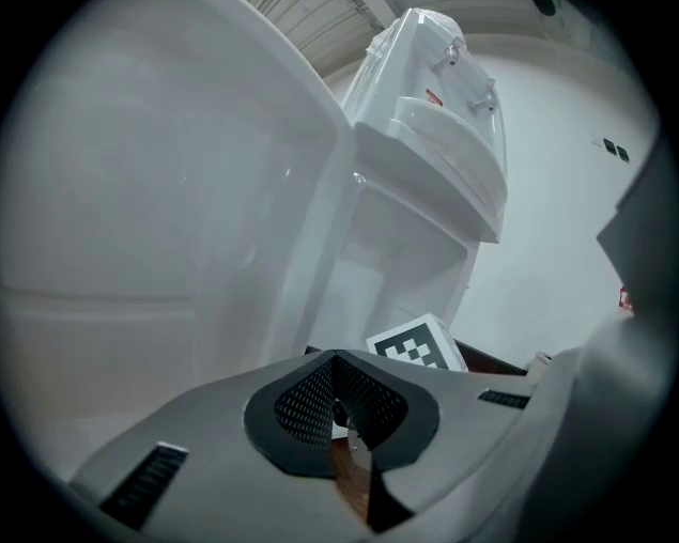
The spot at pixel (x=392, y=343) lies at roughly thirteen centimetres from the camera.
The spot at pixel (x=404, y=351) is at a depth of thirteen centimetres.
The picture puts the spot at pixel (x=403, y=203) at a depth of seventeen centimetres.
